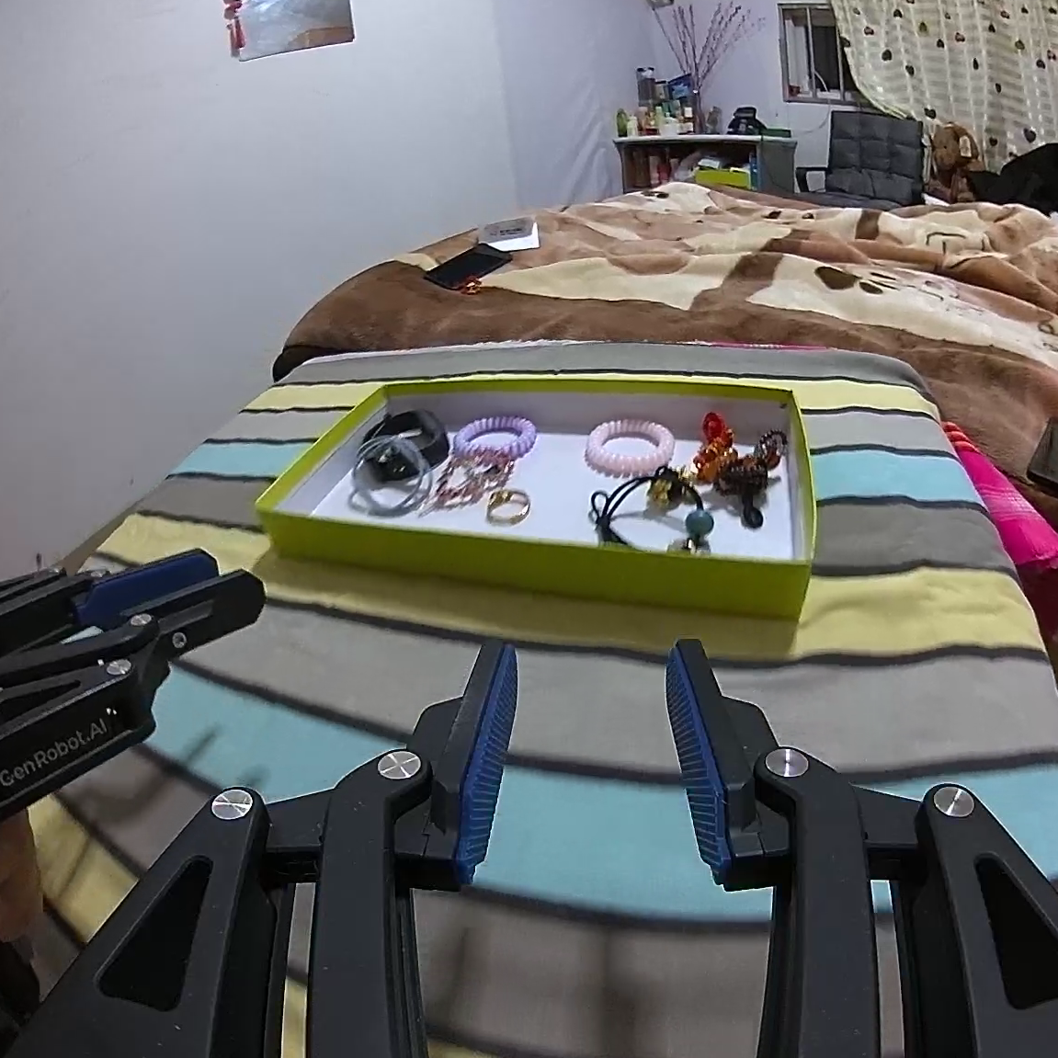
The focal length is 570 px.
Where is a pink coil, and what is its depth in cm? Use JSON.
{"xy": [631, 448], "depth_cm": 33.3}
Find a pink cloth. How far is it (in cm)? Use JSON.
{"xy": [1024, 524], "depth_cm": 34.8}
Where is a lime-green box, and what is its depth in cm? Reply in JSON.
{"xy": [537, 570], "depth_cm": 23.7}
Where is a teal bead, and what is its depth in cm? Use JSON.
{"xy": [699, 523], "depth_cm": 25.8}
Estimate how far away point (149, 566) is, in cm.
15.6
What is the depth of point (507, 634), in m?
0.23
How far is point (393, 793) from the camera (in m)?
0.07
